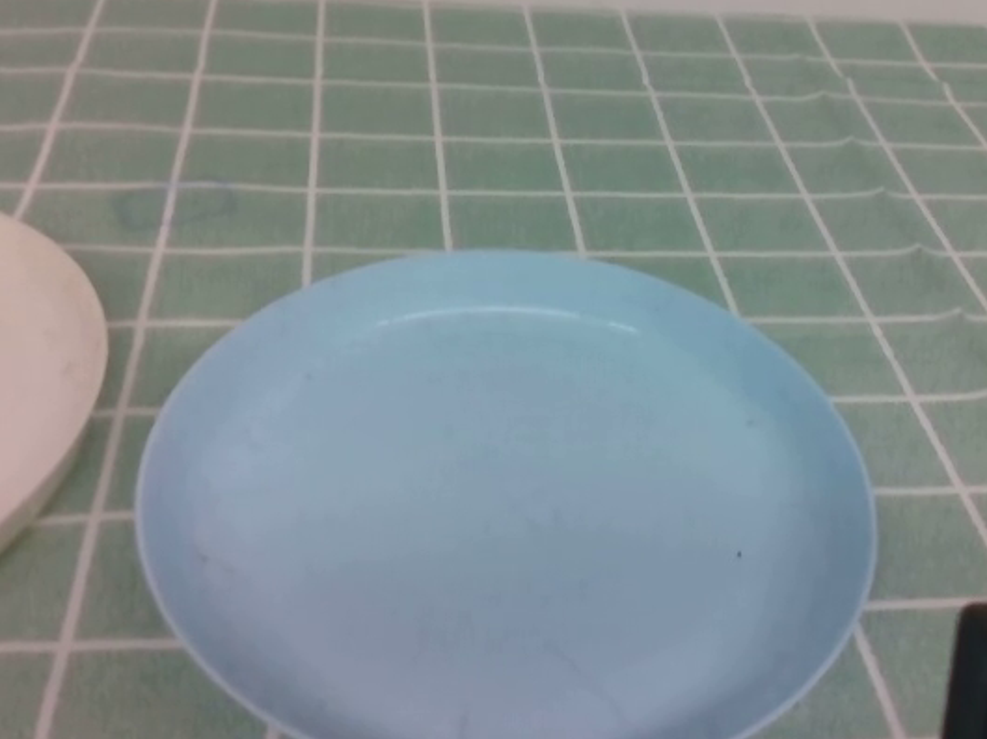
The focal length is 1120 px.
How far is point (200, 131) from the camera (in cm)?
41.6
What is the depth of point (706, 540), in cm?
30.4
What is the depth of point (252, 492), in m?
0.296
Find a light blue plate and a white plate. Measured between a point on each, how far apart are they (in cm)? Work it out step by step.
Light blue plate: pixel (500, 522), depth ≈ 30.1 cm
White plate: pixel (53, 332), depth ≈ 32.6 cm
Difference across the image ≈ 14.0 cm
Depth difference = 32.6 − 30.1 = 2.5 cm
Distance = √(difference across the image² + depth difference²) = √(14.0² + 2.5²) = 14.2 cm
